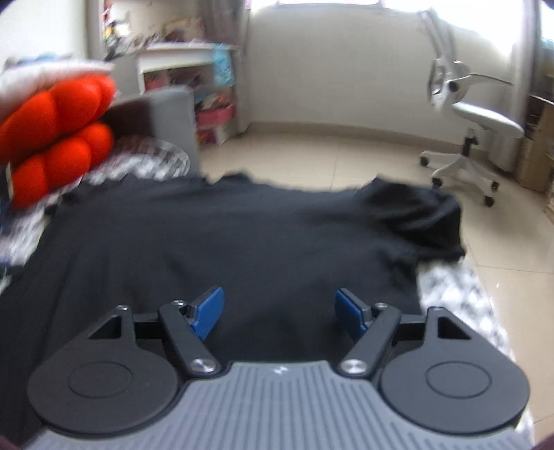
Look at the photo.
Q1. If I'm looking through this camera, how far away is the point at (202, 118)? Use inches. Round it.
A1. 66 in.

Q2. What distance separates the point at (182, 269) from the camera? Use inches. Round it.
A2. 8 in.

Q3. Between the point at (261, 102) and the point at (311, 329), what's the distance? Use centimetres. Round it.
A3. 206 cm.

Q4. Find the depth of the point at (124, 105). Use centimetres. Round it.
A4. 52 cm.

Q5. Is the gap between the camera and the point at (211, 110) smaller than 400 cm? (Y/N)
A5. Y.

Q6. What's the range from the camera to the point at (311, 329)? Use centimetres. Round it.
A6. 16 cm.

